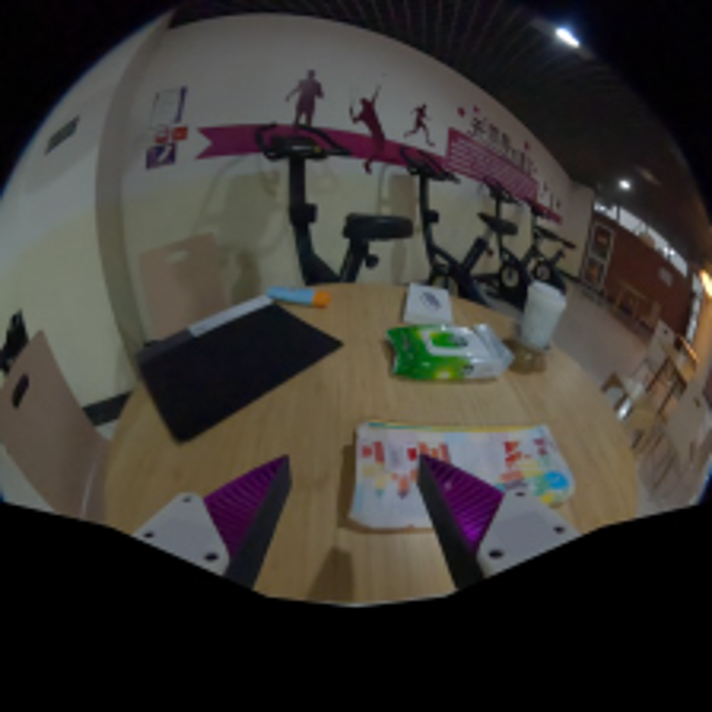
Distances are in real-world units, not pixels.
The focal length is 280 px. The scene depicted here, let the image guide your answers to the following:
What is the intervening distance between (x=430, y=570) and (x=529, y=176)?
4.85 m

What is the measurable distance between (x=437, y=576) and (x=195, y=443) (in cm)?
30.6

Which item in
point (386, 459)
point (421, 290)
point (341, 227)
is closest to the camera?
point (386, 459)

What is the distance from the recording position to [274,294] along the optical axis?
2.030 ft

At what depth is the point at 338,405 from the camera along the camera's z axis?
37.4 centimetres

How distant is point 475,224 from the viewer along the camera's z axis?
284.3 cm

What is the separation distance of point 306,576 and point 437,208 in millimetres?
2915

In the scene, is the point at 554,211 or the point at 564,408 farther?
the point at 554,211

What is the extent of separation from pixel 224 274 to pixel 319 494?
6.057 ft

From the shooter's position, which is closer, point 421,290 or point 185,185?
point 421,290

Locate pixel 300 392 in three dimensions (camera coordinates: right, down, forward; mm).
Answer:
(-79, 53, 386)

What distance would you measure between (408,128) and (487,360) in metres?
2.35

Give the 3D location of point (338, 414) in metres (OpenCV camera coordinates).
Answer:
(-0.023, 0.078, 0.359)

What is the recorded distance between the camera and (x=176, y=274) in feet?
3.18

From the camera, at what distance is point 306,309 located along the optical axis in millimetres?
600

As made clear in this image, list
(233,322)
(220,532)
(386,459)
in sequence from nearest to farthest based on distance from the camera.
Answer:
1. (220,532)
2. (386,459)
3. (233,322)

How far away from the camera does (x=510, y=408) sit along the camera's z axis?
0.39 m

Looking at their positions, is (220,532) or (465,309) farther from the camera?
(465,309)

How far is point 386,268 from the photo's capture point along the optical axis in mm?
2522

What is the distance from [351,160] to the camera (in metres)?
1.72

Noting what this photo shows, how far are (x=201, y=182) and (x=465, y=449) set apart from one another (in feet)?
6.10

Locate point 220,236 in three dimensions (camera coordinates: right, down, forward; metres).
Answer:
(-0.890, -0.776, 1.555)

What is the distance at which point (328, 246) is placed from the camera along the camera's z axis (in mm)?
2070
